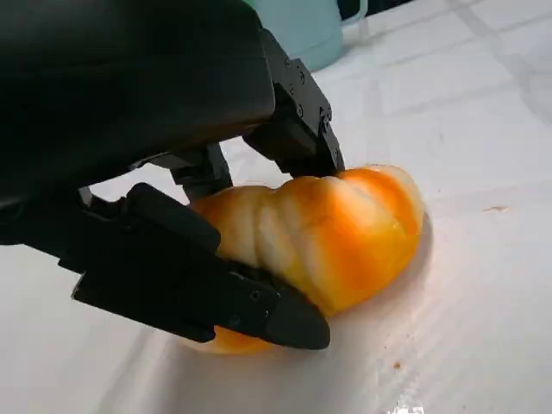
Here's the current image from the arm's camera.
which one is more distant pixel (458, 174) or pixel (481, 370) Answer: pixel (458, 174)
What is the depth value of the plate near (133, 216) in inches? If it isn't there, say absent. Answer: absent
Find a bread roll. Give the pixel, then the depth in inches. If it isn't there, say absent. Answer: (332, 237), 5 in
